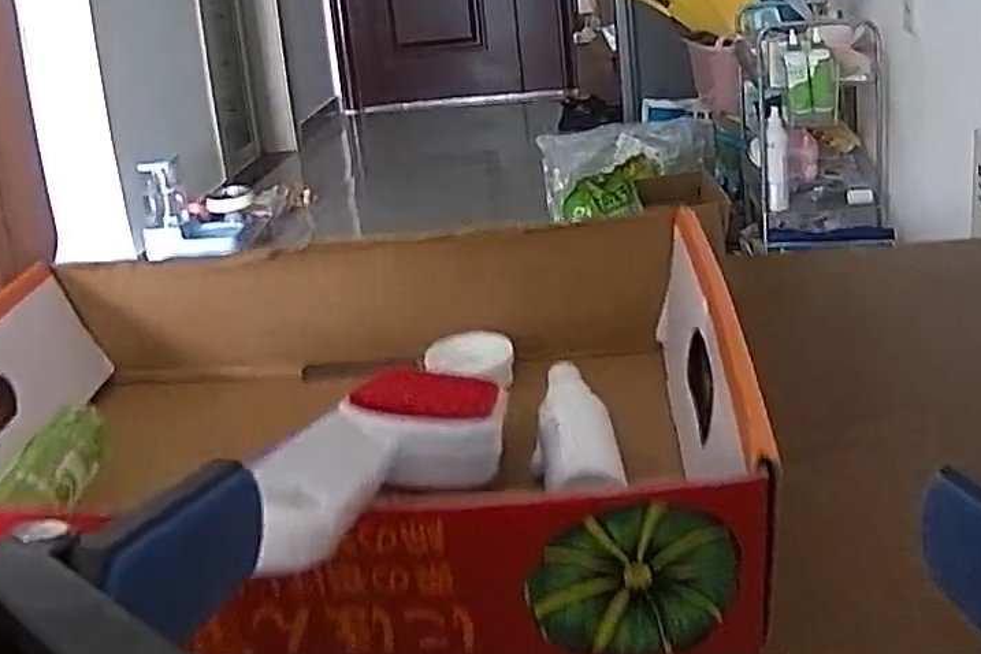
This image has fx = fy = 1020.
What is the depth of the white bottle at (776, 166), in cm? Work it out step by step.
Actual size ≈ 21.6 cm
Opposite edges: (774, 107), (778, 212)
Apparent size = √((778 − 774)² + (212 − 107)²) = 105 px
Depth = focal length × actual size ÷ apparent size = 1020 × 21.6 ÷ 105 = 209.8 cm
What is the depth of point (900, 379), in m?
0.441
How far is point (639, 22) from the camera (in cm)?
302.5
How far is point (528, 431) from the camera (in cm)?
42.6
